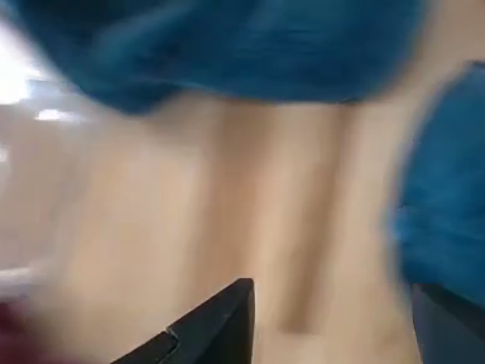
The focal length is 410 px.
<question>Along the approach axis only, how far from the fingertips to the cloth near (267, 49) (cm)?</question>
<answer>14.5cm.</answer>
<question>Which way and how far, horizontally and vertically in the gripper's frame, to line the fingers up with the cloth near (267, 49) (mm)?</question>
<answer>31mm to the left / 72mm up.</answer>
